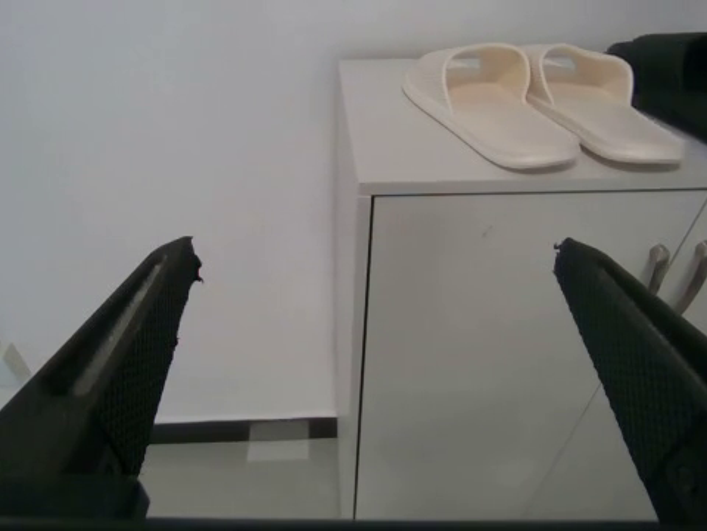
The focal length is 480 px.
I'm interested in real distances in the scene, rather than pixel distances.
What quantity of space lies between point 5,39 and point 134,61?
0.119m

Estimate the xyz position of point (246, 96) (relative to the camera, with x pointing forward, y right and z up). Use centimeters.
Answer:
(50.7, -11.4, 17.8)

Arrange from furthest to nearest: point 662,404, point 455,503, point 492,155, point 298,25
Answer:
point 455,503 > point 298,25 > point 492,155 > point 662,404

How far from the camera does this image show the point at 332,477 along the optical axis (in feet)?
2.702

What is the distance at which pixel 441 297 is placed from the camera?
34.6 centimetres

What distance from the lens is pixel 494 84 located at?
381mm

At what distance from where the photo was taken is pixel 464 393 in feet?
1.403

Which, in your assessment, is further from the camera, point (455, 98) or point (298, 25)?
point (298, 25)

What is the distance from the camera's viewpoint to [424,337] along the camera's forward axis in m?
0.372

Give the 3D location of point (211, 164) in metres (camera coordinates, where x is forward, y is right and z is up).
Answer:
(0.546, -0.164, 0.115)

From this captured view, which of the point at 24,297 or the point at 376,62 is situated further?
the point at 24,297

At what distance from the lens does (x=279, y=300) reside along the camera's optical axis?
0.669 meters

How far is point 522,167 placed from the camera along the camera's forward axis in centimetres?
29.5

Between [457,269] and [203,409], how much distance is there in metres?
0.626

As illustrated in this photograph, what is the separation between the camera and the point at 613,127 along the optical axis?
0.327 meters

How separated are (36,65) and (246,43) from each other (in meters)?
0.210

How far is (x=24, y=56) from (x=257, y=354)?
1.550 feet

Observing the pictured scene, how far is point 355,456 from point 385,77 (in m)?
0.367

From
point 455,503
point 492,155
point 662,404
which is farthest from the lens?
point 455,503

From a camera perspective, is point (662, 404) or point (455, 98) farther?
point (455, 98)

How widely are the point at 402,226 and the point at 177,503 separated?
2.354 feet

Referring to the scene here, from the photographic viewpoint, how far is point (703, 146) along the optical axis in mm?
347

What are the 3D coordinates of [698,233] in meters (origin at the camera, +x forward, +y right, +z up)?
(0.341, 0.241, 0.022)
